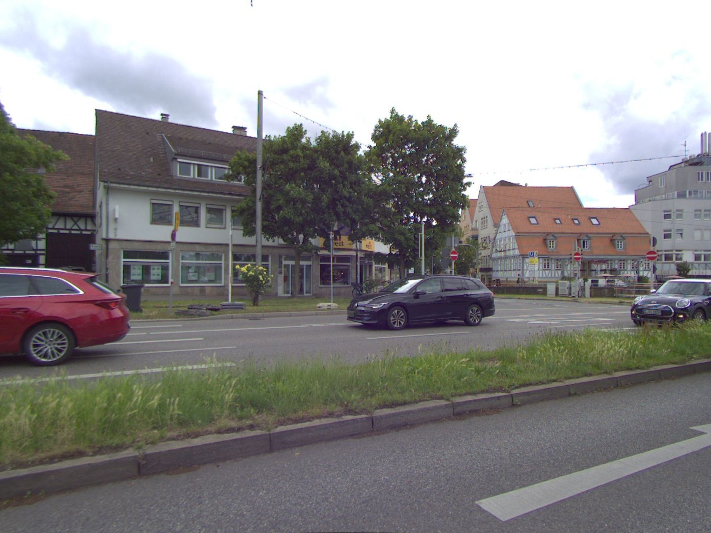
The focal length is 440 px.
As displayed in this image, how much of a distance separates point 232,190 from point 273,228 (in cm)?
426

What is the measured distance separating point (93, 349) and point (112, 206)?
2073 centimetres

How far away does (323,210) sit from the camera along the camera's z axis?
79.8 feet

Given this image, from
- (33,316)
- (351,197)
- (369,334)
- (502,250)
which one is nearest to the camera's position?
(33,316)

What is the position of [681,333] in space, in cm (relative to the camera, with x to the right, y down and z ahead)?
(619, 122, 835)

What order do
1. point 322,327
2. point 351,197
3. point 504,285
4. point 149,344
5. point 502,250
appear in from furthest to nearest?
point 502,250, point 504,285, point 351,197, point 322,327, point 149,344

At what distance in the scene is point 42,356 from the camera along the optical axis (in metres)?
7.26

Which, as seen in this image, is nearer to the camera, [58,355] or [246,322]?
[58,355]

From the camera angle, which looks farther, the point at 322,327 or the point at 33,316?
the point at 322,327

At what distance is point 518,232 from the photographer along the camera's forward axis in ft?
194

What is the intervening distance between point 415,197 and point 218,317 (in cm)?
1708

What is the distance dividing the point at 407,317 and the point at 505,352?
17.1 feet

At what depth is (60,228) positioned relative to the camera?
36.9 metres

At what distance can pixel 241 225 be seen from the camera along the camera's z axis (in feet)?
79.3

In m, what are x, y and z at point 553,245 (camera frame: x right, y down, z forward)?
(25.99, -2.65, 57.86)

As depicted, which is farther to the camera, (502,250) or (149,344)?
(502,250)

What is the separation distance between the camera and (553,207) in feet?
207

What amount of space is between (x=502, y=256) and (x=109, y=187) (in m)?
52.7

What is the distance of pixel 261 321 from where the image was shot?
1277 cm

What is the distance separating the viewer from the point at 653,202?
2669 inches

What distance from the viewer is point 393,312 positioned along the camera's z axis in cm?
1172

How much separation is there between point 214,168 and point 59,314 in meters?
23.9

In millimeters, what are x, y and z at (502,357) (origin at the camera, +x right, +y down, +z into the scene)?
(2201, 1319, 6573)
